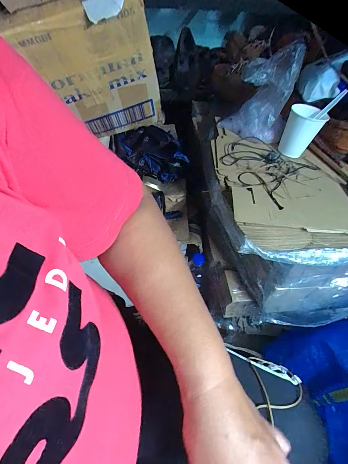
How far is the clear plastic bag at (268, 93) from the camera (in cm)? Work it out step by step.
Edges: (300, 40), (261, 140)
Physical size ≈ 22.7 cm
Apparent size = √((300 - 261)² + (140 - 40)²) = 107 px
Focal length ≈ 250 px
Distance = focal length × physical size / apparent size = 250 × 22.7 / 107 = 53.0 cm
